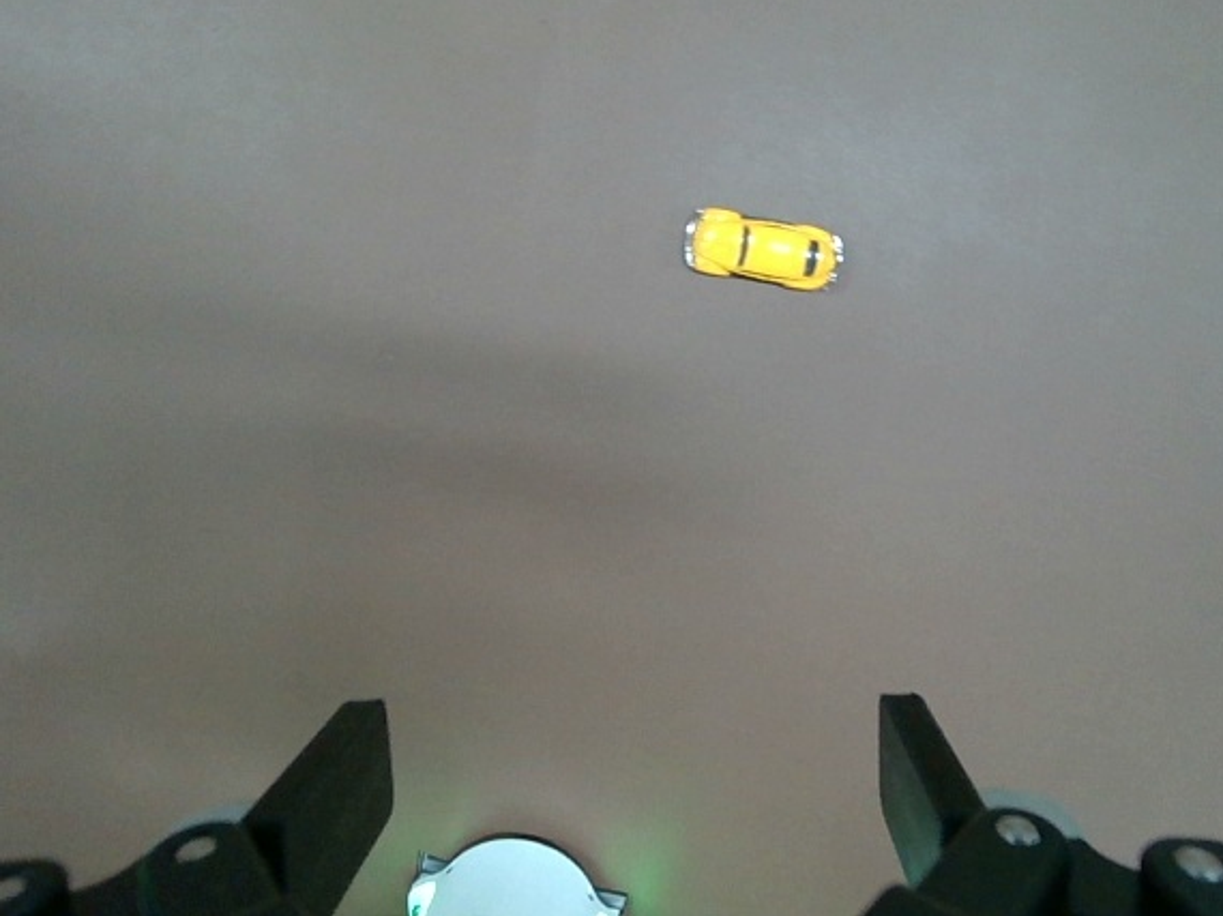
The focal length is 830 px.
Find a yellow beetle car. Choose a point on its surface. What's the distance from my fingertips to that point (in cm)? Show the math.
Where the fingertips would meet: pixel (636, 709), depth: about 16.4 cm
Yellow beetle car: pixel (726, 243), depth: about 59.6 cm
Ahead = object depth - fingertip depth = 59.6 - 16.4 = 43.2 cm
Right of the fingertips: about 3.6 cm
Down from the fingertips: about -17.7 cm
Distance = sqrt(ahead^2 + right^2 + down^2) = sqrt(43.2^2 + 3.6^2 + (-17.7)^2) = 46.8 cm
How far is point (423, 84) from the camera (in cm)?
60.8
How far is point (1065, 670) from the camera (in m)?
0.681
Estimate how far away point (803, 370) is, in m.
0.642
